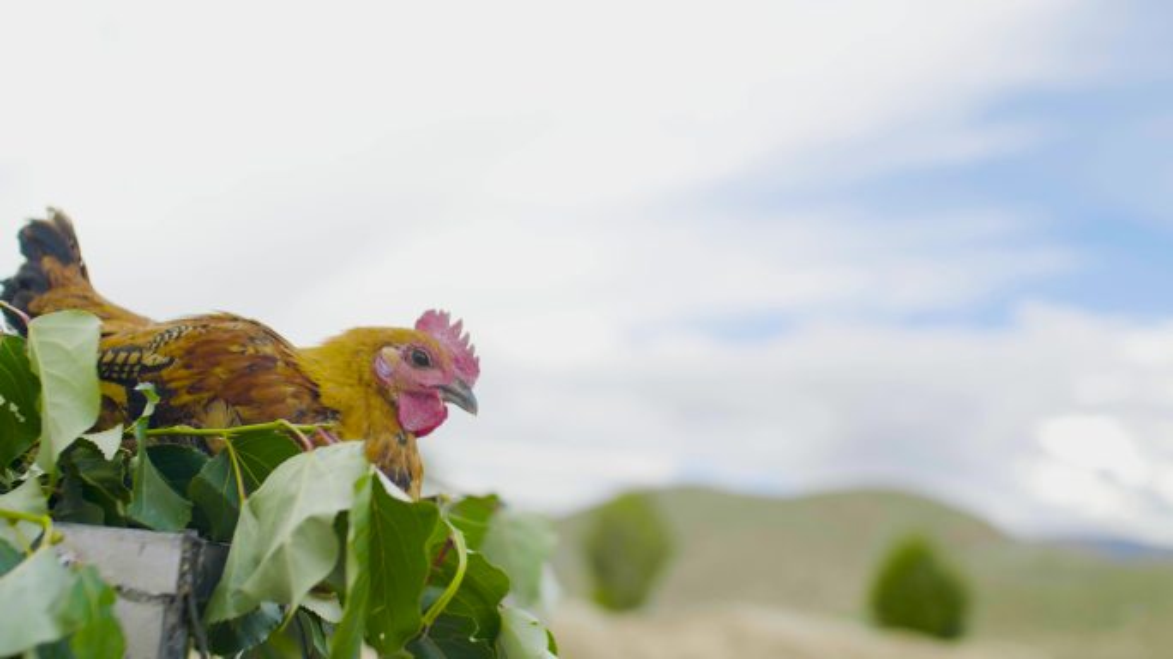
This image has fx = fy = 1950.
<question>How far back from the lens is the plant stem at <234, 429>? Answer in a sentence.</question>
<answer>The distance between the lens and the plant stem at <234, 429> is 1029 mm.</answer>
<question>How far from the camera would you say the green leaf at <288, 531> is? Answer in a sentence.</question>
<answer>The depth of the green leaf at <288, 531> is 955 mm.</answer>
<question>what depth is pixel <208, 380> at
Answer in a sentence.</question>
<answer>The distance between the lens and pixel <208, 380> is 1152 mm.</answer>
<question>Find the distance between pixel <59, 400> and the camera. Answer in a sentence.</question>
<answer>Seen from the camera, pixel <59, 400> lies at a depth of 996 mm.</answer>
<question>Estimate the true distance between the plant stem at <234, 429> and the green leaf at <288, 531>. Answer in a sentence.</question>
<answer>The actual distance between the plant stem at <234, 429> and the green leaf at <288, 531> is close to 96 mm.</answer>
<question>the depth at pixel <191, 378>? Answer in a sentence.</question>
<answer>The camera sees pixel <191, 378> at a depth of 1158 mm.</answer>
<question>What's the camera depth reading for pixel <321, 390>? Answer in a sentence.</question>
<answer>The camera is separated from pixel <321, 390> by 1176 mm.</answer>
<question>Measure the straight-line distance from pixel <208, 380> to pixel <59, 400>. Answer in a sentence.</question>
<answer>Between pixel <208, 380> and pixel <59, 400>, the distance is 163 mm.</answer>
